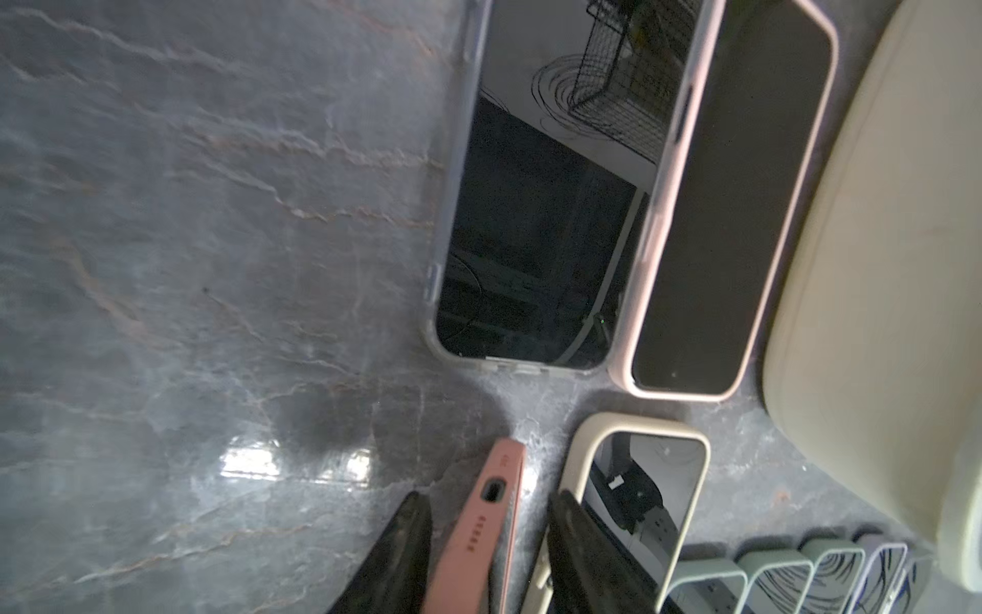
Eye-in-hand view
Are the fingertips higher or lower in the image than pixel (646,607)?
higher

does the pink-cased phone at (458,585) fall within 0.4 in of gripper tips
no

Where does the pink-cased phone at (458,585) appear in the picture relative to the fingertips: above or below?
below

